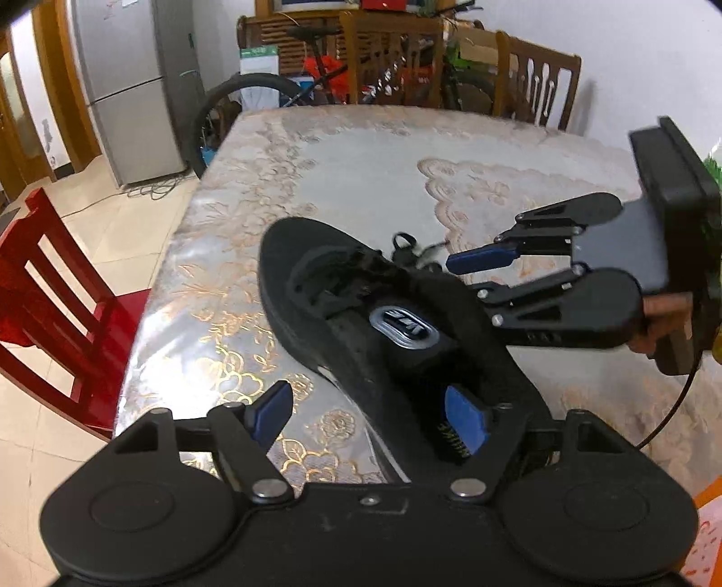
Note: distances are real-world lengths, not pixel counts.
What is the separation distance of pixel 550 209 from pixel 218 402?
0.929ft

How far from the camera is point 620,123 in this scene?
2.920ft

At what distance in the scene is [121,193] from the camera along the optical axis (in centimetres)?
166.1

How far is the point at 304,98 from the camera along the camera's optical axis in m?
1.256

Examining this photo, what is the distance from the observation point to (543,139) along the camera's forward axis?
591mm

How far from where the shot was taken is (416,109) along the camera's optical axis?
61.4 centimetres

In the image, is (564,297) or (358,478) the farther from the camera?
(358,478)

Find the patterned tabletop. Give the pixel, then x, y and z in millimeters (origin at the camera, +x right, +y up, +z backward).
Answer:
(361, 172), at (-11, 192, -443)

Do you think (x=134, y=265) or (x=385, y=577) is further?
(x=134, y=265)

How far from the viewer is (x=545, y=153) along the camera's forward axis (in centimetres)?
54.7

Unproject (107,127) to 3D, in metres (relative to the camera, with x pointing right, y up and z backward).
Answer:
(-1.534, 1.064, -1.291)

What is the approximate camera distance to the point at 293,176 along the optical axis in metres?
0.432

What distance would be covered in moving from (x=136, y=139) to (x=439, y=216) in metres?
1.990

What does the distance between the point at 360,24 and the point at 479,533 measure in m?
1.260

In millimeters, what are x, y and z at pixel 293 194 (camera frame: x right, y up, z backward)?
(-97, 147, -406)

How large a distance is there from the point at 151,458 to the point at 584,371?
1.105 ft

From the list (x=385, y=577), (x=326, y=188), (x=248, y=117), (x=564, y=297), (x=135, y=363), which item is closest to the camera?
(x=385, y=577)

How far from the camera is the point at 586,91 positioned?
3.301ft
